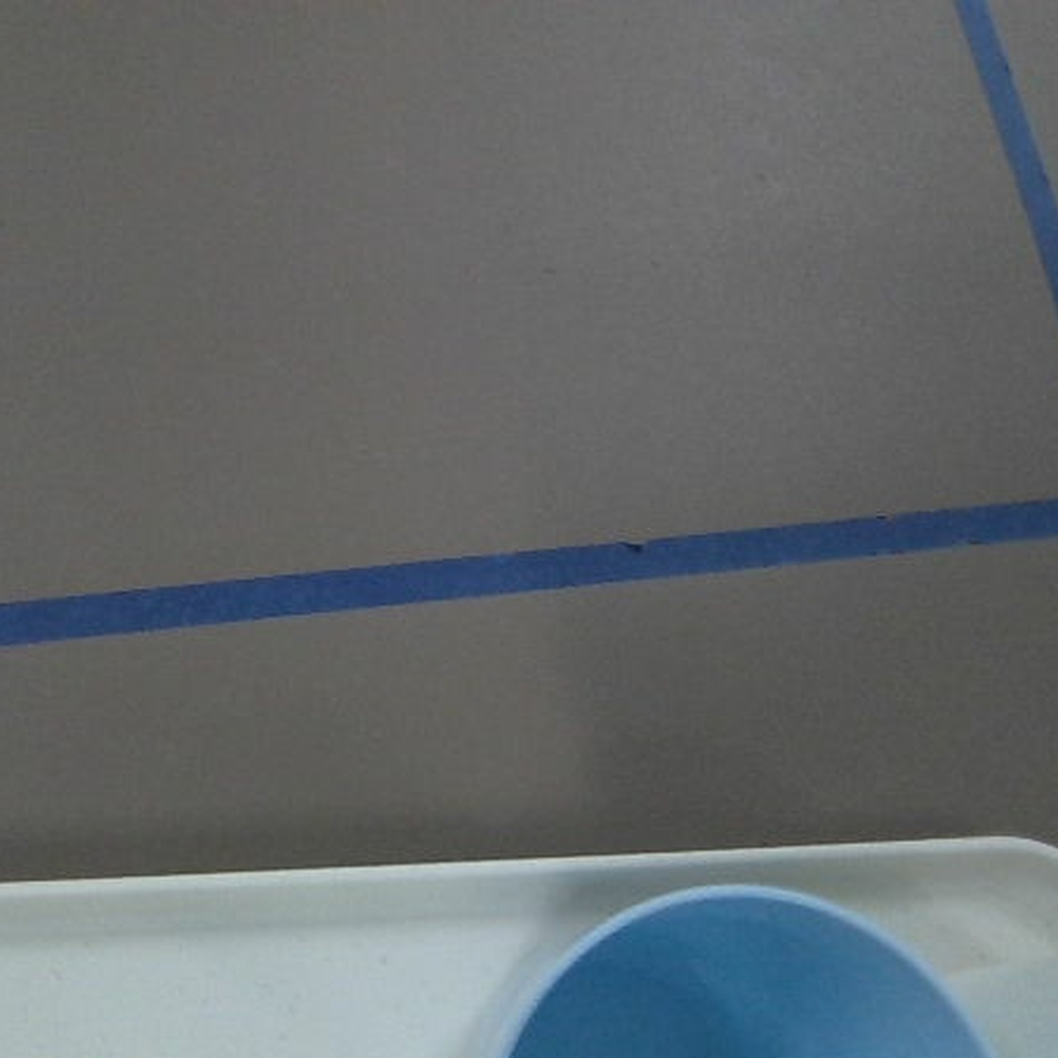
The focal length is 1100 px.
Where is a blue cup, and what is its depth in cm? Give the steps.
Pixel: (717, 1007)
Opposite edges: (526, 1008), (960, 1008)
Size in pixels = 960 − 526 = 434 px
True size ≈ 8.1 cm
Distance from the camera = focal length × true size ÷ size in pixels = 1100 × 8.1 ÷ 434 = 20.5 cm
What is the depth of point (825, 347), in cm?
28.3
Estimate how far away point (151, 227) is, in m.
0.28
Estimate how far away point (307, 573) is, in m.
0.25
